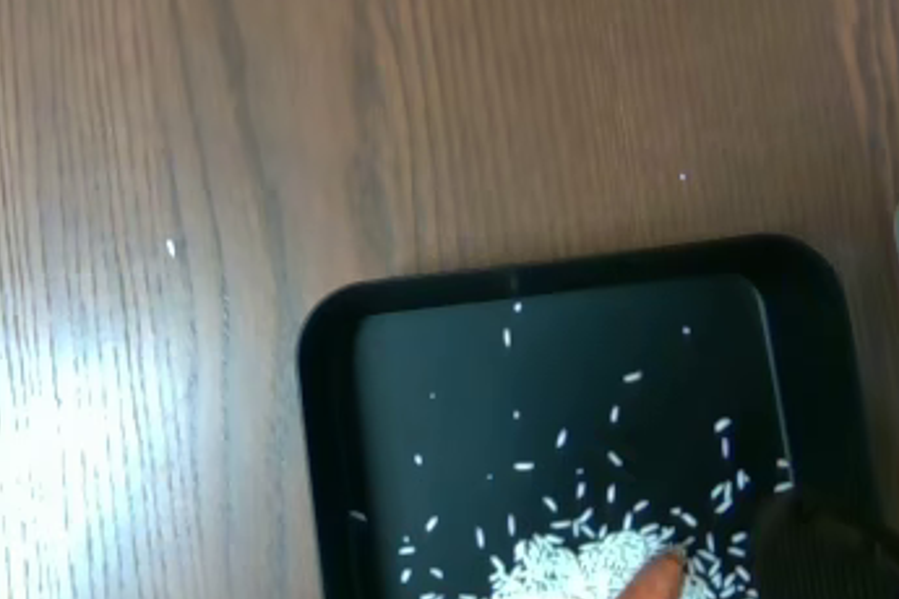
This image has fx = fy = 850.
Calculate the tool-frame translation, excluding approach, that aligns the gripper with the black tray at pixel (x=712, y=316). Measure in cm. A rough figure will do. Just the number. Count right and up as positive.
[14, -9]
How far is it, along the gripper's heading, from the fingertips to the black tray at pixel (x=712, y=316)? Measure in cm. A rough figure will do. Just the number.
21
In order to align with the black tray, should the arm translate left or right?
right
